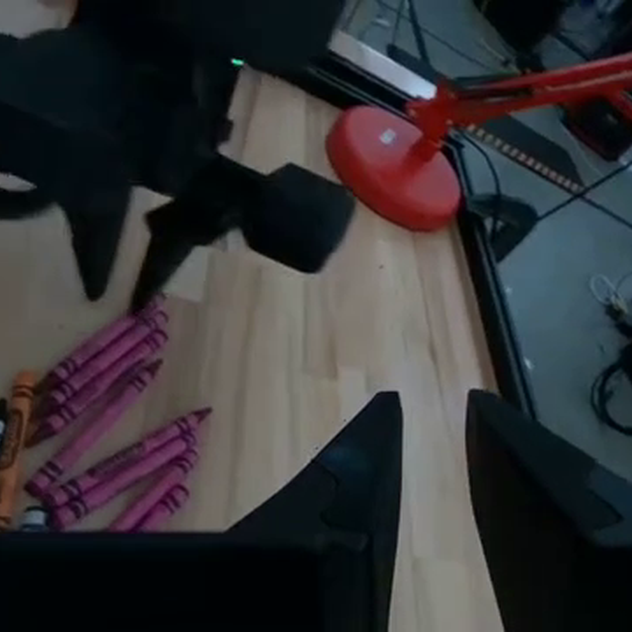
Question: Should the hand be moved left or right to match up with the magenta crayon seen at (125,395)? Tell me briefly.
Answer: Hmm, left.

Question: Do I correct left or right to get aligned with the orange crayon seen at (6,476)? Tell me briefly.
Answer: Left, that's it.

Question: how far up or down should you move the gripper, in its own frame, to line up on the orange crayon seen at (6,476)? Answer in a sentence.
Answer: Shift 90 mm down to line up.

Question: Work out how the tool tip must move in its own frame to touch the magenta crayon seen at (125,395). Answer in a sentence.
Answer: Go 139 mm left, 82 mm down and 159 mm forward.

